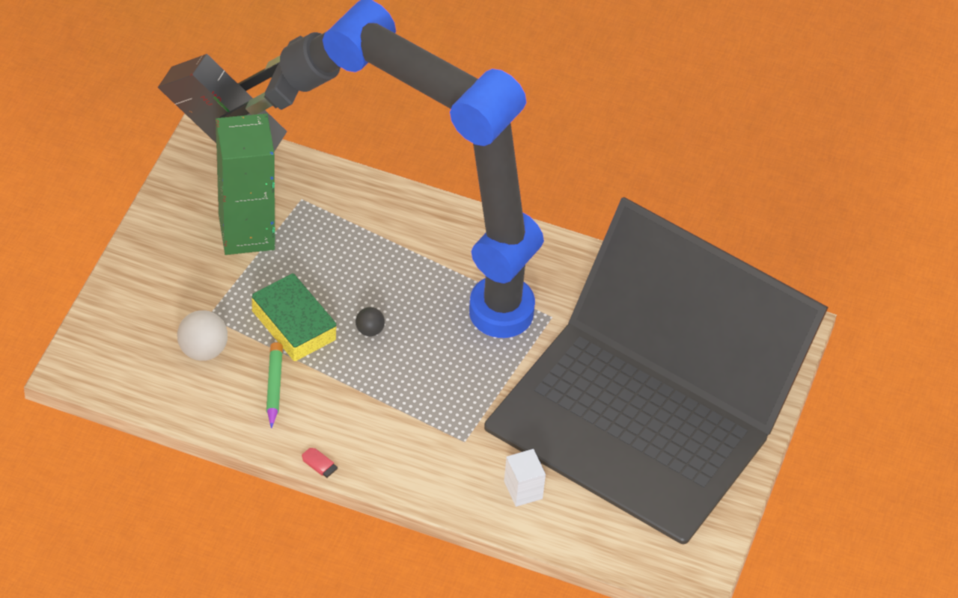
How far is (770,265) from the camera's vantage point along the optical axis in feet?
16.340

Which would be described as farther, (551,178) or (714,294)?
(551,178)

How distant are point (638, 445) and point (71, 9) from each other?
1.812 metres

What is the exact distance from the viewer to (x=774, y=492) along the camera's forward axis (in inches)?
184.90

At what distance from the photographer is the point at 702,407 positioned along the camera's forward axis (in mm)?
3916

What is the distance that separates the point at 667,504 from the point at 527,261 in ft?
1.211

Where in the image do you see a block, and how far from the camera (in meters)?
[525,478], 3.779 meters

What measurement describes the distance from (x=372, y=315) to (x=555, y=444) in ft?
0.998

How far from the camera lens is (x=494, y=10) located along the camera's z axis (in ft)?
17.425

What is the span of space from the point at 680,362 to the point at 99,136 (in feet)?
4.967

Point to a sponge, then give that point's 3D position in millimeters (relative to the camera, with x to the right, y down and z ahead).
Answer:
[293, 317], at (-246, 24, 3944)

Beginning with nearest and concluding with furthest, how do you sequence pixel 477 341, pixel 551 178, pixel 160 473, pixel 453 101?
pixel 453 101, pixel 477 341, pixel 160 473, pixel 551 178

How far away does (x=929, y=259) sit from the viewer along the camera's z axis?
500.6cm

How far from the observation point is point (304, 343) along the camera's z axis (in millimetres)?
3927

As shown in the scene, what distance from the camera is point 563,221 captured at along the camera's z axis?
5017mm

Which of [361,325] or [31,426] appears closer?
[361,325]

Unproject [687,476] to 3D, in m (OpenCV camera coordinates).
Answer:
(0.270, 0.230, 3.847)

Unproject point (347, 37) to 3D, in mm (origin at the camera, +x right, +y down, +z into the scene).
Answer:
(-171, -341, 3860)

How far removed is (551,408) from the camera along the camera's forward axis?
3.904 metres
